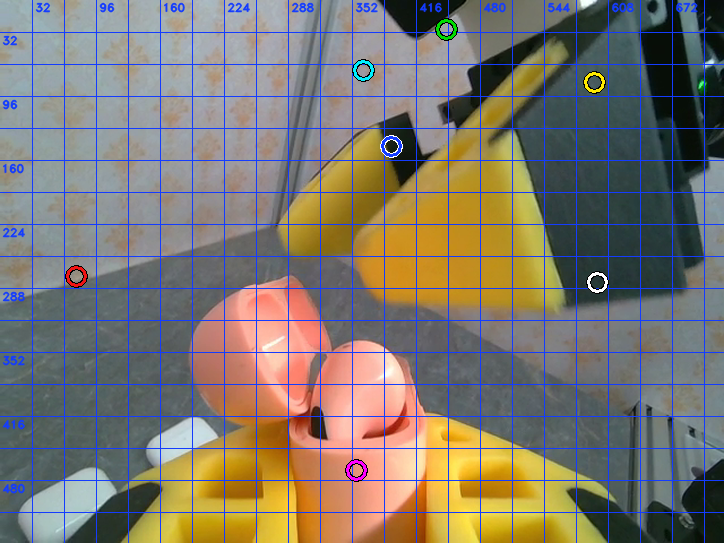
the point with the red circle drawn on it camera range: 0.622 m
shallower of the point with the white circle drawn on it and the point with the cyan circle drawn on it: the point with the white circle drawn on it
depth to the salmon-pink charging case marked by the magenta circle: 0.059 m
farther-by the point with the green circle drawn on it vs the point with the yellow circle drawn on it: 0.608 m
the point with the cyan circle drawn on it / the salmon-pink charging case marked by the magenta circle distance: 0.811 m
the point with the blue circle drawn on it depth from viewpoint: 0.180 m
